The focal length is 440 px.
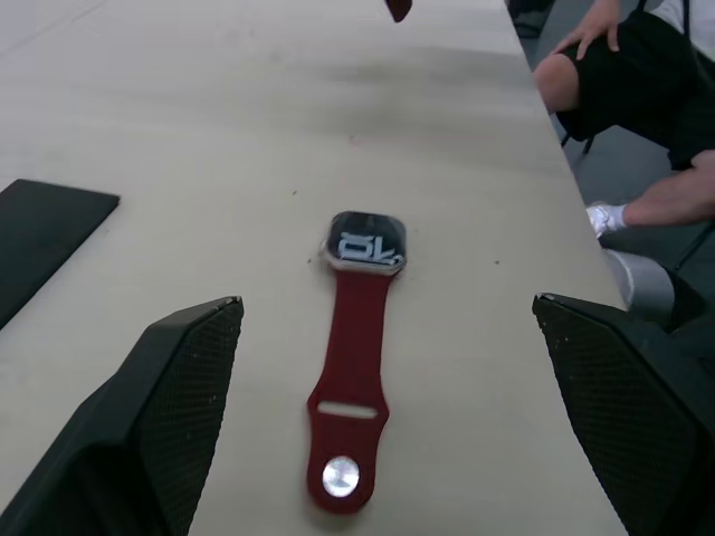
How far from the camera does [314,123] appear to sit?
0.30 meters

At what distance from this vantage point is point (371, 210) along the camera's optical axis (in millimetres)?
235

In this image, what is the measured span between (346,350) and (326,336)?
0.01 m

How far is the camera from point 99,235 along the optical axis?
0.721ft

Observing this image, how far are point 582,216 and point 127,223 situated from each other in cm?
24.7

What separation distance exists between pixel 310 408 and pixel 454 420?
0.05 meters

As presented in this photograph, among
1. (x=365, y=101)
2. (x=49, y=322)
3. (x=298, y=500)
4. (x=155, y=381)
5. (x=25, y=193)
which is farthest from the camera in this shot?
(x=365, y=101)

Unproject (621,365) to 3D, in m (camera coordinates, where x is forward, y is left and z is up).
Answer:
(0.071, -0.043, -0.016)

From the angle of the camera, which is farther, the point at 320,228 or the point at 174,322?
the point at 320,228

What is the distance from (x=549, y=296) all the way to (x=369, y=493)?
83 mm

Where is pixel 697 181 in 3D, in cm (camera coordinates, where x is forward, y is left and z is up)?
(93.9, -73.7, 18.7)

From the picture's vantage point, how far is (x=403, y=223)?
0.731ft

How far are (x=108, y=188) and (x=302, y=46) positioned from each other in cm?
24.3

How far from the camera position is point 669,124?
988mm

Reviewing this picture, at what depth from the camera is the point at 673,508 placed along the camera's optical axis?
0.201ft

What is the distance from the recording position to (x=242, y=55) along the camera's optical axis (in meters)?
0.39

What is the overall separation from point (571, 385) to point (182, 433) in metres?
0.07

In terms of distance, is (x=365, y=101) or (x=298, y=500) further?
(x=365, y=101)

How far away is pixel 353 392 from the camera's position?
161 mm

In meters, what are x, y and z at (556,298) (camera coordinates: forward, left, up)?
(0.095, -0.043, -0.007)

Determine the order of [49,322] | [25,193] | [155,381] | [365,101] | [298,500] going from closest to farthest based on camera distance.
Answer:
[155,381] → [298,500] → [49,322] → [25,193] → [365,101]

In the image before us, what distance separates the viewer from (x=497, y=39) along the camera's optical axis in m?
0.46
